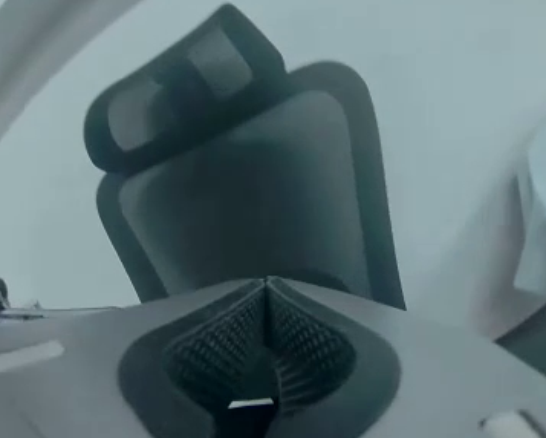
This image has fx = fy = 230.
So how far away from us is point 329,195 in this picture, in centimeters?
Looks like 33.2 centimeters.
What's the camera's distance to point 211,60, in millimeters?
Point 211,60 sits about 298 millimeters away.
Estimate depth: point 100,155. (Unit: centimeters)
Its depth is about 35.7 centimeters.
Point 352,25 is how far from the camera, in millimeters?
Approximately 323 millimeters.
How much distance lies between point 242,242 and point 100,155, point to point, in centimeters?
approx 30.9 centimeters
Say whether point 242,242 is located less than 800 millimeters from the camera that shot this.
Yes
